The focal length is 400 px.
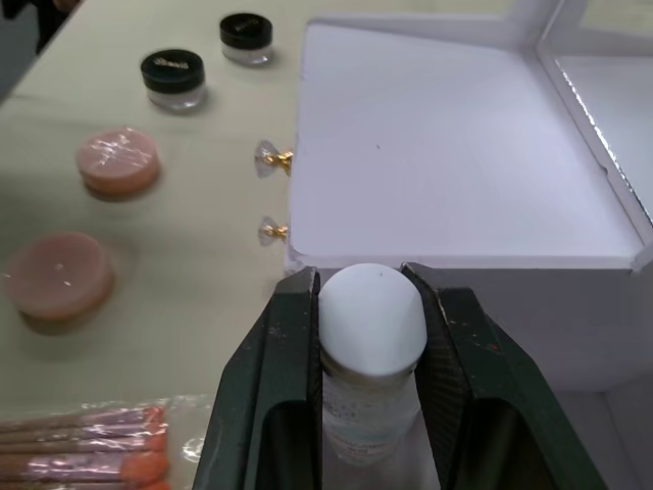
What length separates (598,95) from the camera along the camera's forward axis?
190mm

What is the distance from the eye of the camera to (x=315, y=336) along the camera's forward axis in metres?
0.071

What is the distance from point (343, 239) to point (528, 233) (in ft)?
0.206

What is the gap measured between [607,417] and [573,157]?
0.422 feet

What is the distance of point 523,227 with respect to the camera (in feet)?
0.446

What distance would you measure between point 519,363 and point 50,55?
47.7 cm

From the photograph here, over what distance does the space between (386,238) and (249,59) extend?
33.7 cm

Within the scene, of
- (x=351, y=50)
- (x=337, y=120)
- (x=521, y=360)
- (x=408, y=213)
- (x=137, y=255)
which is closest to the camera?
(x=521, y=360)

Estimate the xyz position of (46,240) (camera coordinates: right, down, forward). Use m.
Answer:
(-0.170, 0.000, 0.241)

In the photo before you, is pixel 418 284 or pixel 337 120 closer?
pixel 418 284

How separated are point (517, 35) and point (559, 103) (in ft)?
0.196

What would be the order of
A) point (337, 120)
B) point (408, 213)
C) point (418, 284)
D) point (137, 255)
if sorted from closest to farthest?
point (418, 284) → point (408, 213) → point (337, 120) → point (137, 255)

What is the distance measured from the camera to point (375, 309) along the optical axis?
8.0cm

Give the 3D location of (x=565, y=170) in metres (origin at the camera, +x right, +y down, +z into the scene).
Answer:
(0.095, -0.028, 0.157)

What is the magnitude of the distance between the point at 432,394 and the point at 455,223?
74 mm

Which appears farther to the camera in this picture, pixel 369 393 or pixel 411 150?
pixel 411 150

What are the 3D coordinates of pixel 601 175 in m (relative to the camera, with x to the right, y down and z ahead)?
(0.109, -0.026, 0.156)

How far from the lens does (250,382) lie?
63mm

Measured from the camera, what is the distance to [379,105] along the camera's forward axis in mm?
175

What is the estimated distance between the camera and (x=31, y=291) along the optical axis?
0.223m

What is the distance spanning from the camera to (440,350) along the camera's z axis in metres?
0.070

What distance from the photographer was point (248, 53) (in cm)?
39.4

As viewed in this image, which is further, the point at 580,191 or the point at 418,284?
the point at 580,191
